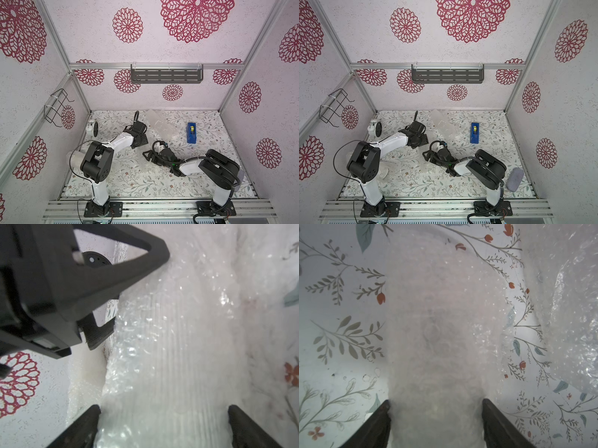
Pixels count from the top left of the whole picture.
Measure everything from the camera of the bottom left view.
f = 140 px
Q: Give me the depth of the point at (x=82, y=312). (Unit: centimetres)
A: The depth is 8.6 centimetres.
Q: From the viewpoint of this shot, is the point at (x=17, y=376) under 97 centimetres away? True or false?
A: true
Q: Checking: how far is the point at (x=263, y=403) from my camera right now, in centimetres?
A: I'd say 9.0 centimetres.
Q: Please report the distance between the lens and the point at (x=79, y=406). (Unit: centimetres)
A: 30.0 centimetres from the camera.
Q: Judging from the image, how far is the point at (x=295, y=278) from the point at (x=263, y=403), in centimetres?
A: I get 7.9 centimetres.
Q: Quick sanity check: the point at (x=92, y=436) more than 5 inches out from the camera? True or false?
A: false
